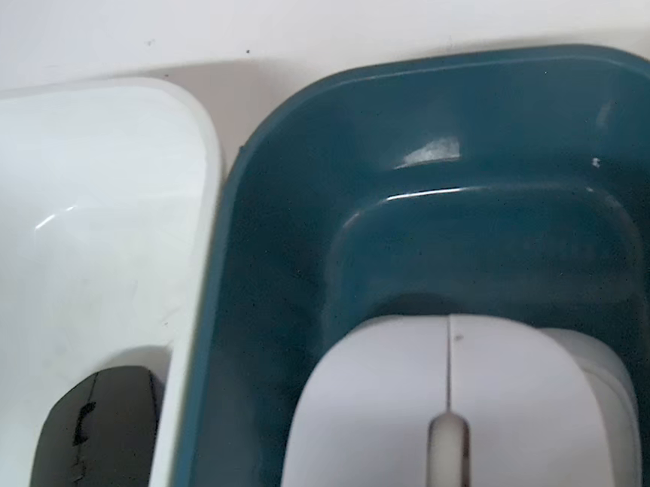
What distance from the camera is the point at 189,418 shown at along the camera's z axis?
0.164m

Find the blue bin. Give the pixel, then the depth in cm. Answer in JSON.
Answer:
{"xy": [471, 71], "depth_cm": 17.5}

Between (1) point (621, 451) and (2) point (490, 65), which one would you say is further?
(2) point (490, 65)

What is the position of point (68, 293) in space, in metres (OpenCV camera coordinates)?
(-0.121, 0.025, 0.288)

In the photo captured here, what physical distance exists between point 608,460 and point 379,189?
0.542 feet

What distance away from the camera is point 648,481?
0.498 feet

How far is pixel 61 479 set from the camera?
21.6cm

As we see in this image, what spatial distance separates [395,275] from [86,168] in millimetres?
158

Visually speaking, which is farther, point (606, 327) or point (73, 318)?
point (73, 318)

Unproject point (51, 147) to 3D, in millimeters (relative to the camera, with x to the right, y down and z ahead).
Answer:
(-118, -38, 271)

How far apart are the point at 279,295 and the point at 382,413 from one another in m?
0.124

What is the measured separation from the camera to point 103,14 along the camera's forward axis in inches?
14.40

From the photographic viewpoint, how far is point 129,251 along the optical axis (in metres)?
0.284

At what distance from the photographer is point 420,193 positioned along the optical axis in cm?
22.6

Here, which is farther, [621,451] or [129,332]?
[129,332]

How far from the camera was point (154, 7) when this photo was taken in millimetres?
352

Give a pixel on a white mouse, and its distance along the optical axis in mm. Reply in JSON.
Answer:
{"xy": [449, 472], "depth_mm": 75}

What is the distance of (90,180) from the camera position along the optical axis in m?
0.285

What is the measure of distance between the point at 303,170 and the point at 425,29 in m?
0.119
